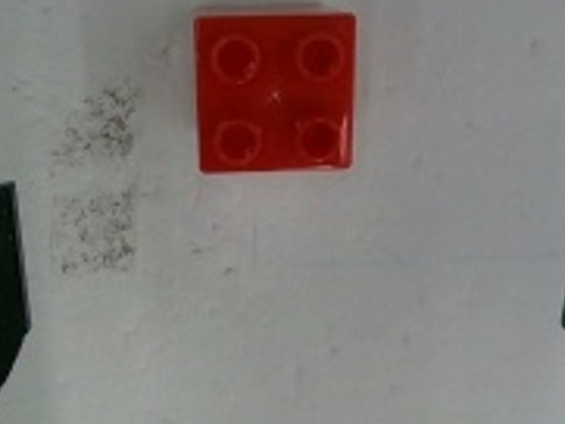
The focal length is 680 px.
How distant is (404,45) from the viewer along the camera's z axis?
0.582ft

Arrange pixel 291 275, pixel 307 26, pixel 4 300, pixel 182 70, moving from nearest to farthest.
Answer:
1. pixel 4 300
2. pixel 307 26
3. pixel 182 70
4. pixel 291 275

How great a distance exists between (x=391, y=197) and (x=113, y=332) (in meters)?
0.09

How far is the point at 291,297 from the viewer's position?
0.650ft

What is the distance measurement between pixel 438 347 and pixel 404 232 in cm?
4.0

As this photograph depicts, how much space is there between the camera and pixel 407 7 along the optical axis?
174 millimetres

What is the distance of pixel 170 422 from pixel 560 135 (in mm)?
140

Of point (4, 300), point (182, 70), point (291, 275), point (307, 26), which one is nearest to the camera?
point (4, 300)

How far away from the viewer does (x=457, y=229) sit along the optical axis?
0.645 ft

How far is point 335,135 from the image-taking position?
0.473ft

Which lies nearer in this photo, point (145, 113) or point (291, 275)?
point (145, 113)

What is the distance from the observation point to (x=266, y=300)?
0.20 meters

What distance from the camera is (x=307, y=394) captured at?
21.0 cm

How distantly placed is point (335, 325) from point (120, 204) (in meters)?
0.07

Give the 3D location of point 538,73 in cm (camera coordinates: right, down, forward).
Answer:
(6.7, -3.7, 18.4)

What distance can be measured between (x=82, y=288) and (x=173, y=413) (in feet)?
0.16

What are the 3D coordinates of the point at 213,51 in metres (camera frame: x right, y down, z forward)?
(-0.015, -0.034, 0.141)

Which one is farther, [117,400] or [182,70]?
[117,400]

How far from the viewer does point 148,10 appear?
0.17m

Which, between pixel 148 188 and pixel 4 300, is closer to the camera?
pixel 4 300

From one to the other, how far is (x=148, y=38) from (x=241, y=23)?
0.04 m

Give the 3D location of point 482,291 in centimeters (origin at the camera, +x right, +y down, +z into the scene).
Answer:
(5.8, 2.3, 20.4)

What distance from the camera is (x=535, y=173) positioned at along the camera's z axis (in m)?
0.19
